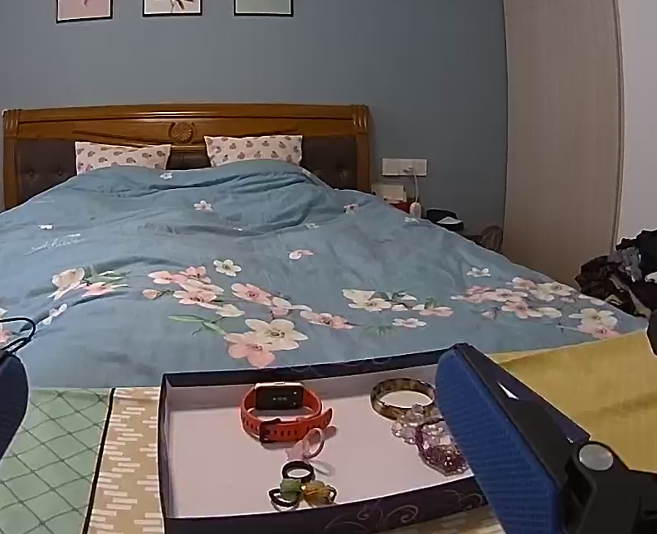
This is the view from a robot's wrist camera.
Operator: So how far away from us is the surface at 52,90 in this picture?
Options: 14.7 ft | 6.9 ft
Robot: 6.9 ft
Operator: How far does the camera sit from the surface at 493,174?
Options: 4.6 ft | 2.4 ft | 9.1 ft | 17.7 ft
Robot: 9.1 ft
Operator: Measure the straight-line distance from the surface at 542,342 to the surface at 501,281.
Options: 0.7 ft | 1.2 ft
Robot: 1.2 ft
Operator: From this vantage point, how far off is the surface at 137,177?
Options: 9.8 ft | 2.8 ft | 6.5 ft | 4.3 ft
Robot: 6.5 ft
Operator: What depth would a depth sensor at the camera report for the surface at 542,342?
Options: 5.0 ft | 2.6 ft
Robot: 2.6 ft
Operator: What's the 3D distance the surface at 323,26 to the surface at 52,90?
Options: 4.6 ft | 2.5 ft
Robot: 4.6 ft
Operator: How far away from the viewer does the surface at 501,281 sit?
Options: 3.7 ft | 6.6 ft
Robot: 3.7 ft
Operator: Depth of the surface at 323,26 from the viewer?
Options: 10.9 ft | 7.7 ft
Robot: 7.7 ft
